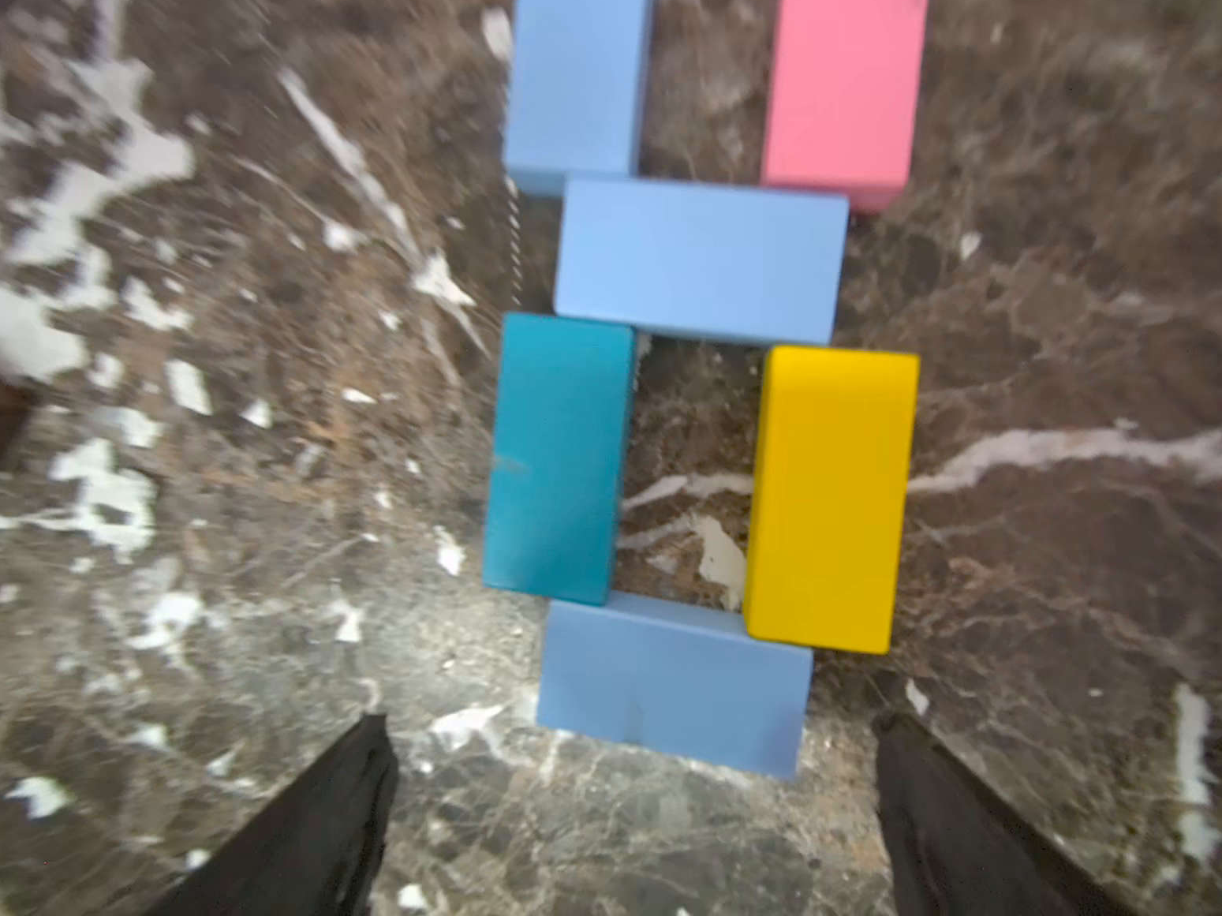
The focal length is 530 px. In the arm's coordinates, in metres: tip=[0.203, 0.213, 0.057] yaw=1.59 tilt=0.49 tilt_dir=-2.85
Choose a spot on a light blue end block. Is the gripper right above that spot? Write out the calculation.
Light blue end block: pixel (671, 690)
Going straight down, the gripper lands at: (650, 679)
Offset right in the picture ≈ 0.005 m
Offset up in the picture ≈ -0.002 m
Picture right, in the arm's axes = (cos(yaw), sin(yaw)) = (cos(1.59), sin(1.59)) = (-0.019, 1.000)
Picture up, in the arm's axes = (-sin(yaw), cos(yaw)) = (-1.000, -0.019)
Move = offset right × picture right + offset up × picture up = 0.005 × (-0.019, 1.000) + (-0.002) × (-1.000, -0.019) = (0.002, 0.005) m
Target = tip + move = (0.203, 0.213) + (0.002, 0.005) = (0.205, 0.218) m
Length of the move = √(0.002² + 0.005²) = 0.005 m
Lined up (within 0.02 m)? 0.005 < 0.02, so yes
